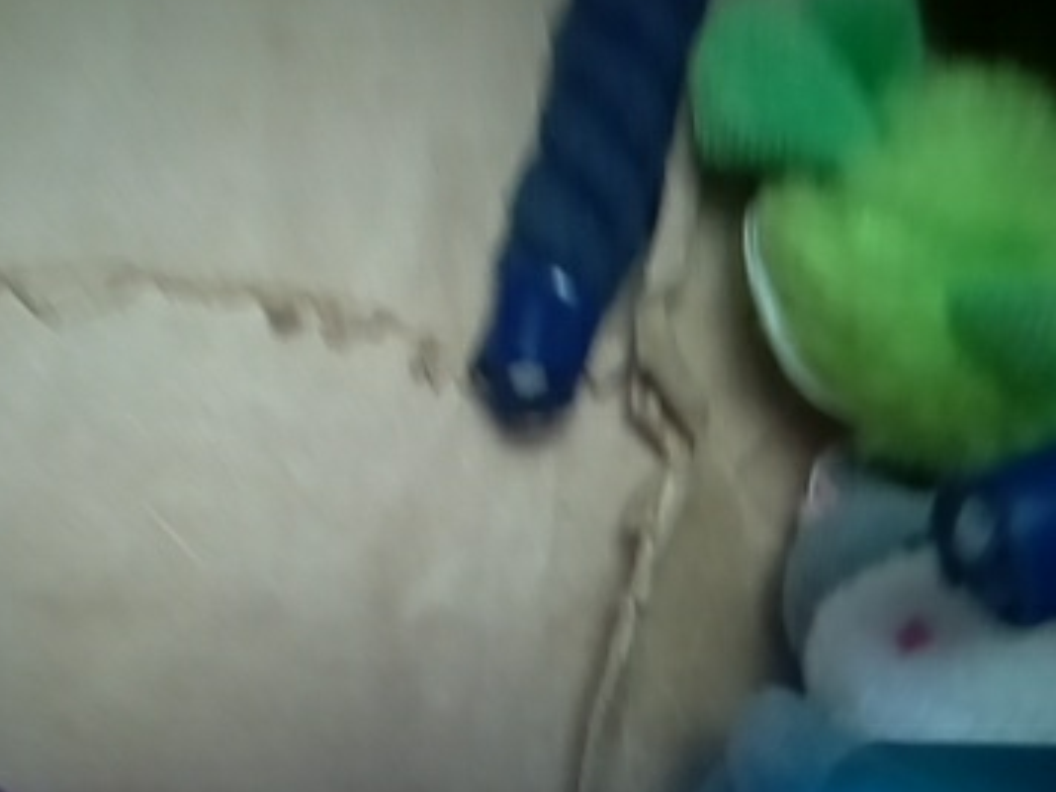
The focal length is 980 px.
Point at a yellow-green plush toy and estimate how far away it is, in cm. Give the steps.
Pixel: (977, 286)
Opposite edges: (786, 372), (1048, 88)
Size in pixels = √((1048 - 786)² + (372 - 88)²) = 386 px
True size ≈ 3.9 cm
Distance from the camera = focal length · true size / size in pixels = 980 · 3.9 / 386 = 9.9 cm
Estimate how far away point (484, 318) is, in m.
0.117
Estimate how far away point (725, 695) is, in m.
0.113
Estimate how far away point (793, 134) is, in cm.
9.9
